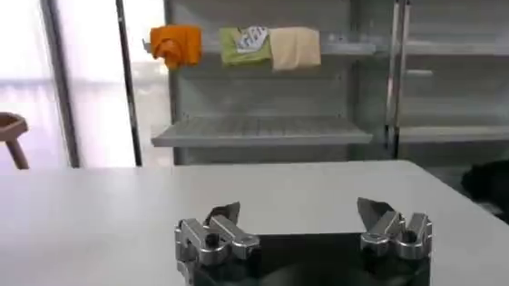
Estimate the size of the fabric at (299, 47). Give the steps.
Real span ≈ 18.7 cm
Endpoints: (272, 50), (320, 46)
Span in pixels = √((320 - 272)² + (50 - 46)²) = 48 px
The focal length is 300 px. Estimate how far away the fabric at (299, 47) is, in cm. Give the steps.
Distance from the camera = focal length · real span / span in pixels = 300 · 18.7 / 48 = 116.9 cm
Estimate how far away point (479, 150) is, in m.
1.710
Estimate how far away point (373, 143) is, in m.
1.307
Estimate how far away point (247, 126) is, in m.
1.381
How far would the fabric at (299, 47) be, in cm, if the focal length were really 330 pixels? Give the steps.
Distance from the camera = focal length · real span / span in pixels = 330 · 18.7 / 48 = 128.6 cm
